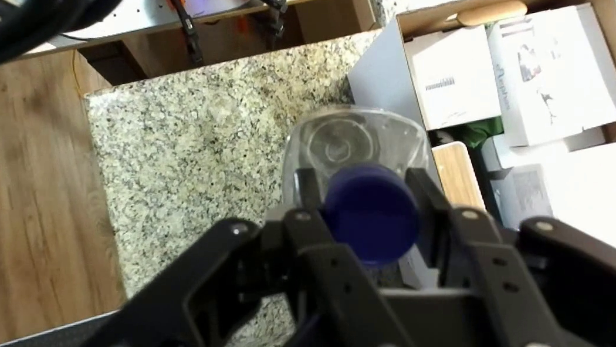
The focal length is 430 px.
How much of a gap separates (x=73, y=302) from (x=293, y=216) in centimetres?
159.3

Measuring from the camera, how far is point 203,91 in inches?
29.23

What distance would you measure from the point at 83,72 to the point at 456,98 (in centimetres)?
138.5

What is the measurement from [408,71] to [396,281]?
0.40m

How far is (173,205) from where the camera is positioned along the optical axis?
722 mm

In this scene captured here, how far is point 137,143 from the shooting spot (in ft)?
2.35

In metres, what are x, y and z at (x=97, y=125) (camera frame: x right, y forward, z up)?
(-0.355, 0.705, 0.081)

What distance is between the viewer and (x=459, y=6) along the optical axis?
58.4cm

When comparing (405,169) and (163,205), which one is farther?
(163,205)

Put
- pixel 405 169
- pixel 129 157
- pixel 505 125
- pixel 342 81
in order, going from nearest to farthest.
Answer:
pixel 405 169 < pixel 505 125 < pixel 129 157 < pixel 342 81

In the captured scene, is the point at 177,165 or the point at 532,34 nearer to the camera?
the point at 532,34

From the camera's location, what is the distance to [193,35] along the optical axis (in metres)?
0.71

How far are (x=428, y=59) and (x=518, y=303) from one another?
0.58 m

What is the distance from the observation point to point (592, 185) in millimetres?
618

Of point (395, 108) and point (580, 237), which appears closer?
point (580, 237)

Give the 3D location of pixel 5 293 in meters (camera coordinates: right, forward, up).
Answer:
(-1.011, 1.403, -0.401)

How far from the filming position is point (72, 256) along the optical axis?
4.761 feet

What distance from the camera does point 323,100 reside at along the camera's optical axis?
78.6cm

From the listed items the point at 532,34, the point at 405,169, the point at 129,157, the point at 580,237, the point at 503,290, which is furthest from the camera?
the point at 129,157

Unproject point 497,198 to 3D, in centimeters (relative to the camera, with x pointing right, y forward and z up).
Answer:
(30.3, 71.1, -4.0)

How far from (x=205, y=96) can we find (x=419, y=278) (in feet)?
1.54

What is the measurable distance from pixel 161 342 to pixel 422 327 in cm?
5.1

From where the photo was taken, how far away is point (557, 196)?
607 mm
